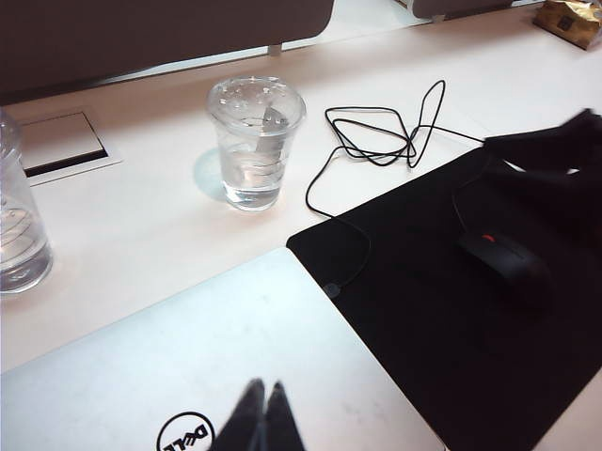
From the fingertips, how far forward (along the gripper axis) is the black mouse? -> 31.4 centimeters more.
I need to line up with the black mouse. How far sideways? -> 22.9 centimeters right, roughly.
